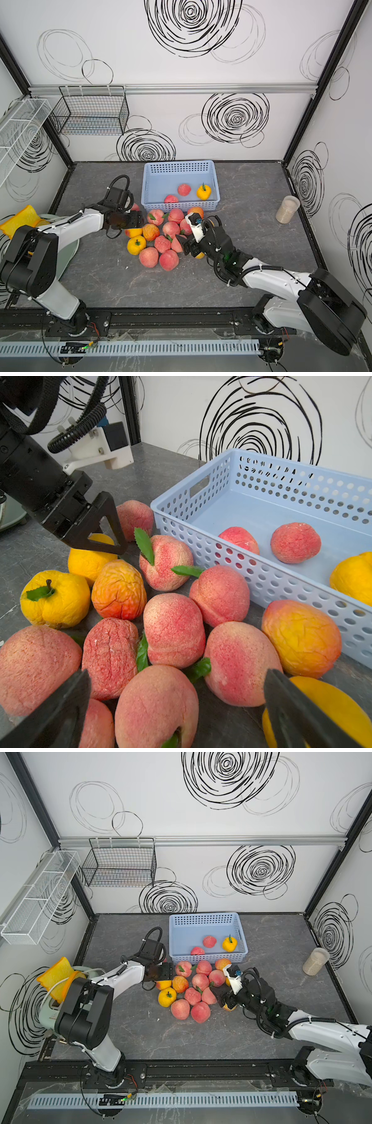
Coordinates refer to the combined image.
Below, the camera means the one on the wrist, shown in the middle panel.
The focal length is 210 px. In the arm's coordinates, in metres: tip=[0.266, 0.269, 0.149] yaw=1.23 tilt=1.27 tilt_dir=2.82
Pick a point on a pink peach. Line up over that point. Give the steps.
Pink peach: at (155, 704)
Spot straight below the gripper: (186, 722)
Error right in the picture ≈ -0.021 m
Error up in the picture ≈ 0.008 m
Picture right, in the arm's axes = (cos(yaw), sin(yaw)) = (cos(1.23), sin(1.23)) = (0.334, 0.942)
Picture up, in the arm's axes = (-sin(yaw), cos(yaw)) = (-0.942, 0.334)
Move = error right · picture right + error up · picture up = -0.021 · (0.334, 0.942) + 0.008 · (-0.942, 0.334) = (-0.015, -0.017) m
New position = tip + move = (0.266, 0.269) + (-0.015, -0.017) = (0.251, 0.252) m
Length of the move = √((-0.015)² + (-0.017)²) = 0.023 m
Already lined up (within 0.02 m)? 0.023 ≥ 0.02, so no
